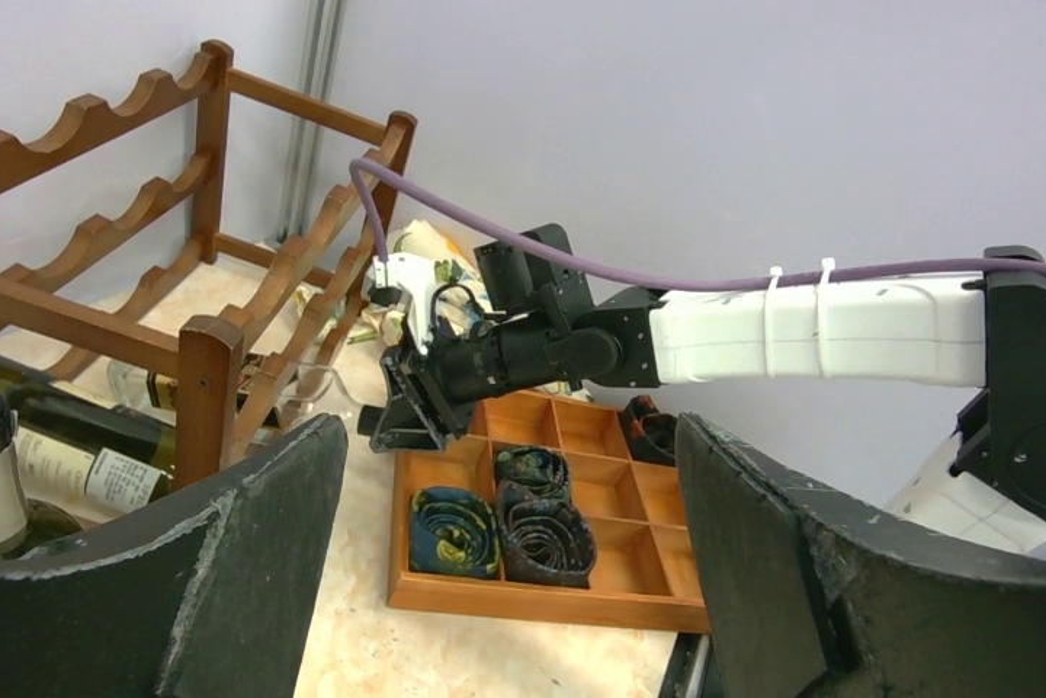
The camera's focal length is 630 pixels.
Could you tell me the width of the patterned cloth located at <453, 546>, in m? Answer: The true width of the patterned cloth located at <453, 546> is 0.078m.
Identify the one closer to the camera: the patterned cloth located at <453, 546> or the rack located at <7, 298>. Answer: Of the patterned cloth located at <453, 546> and the rack located at <7, 298>, the shallower in depth is the rack.
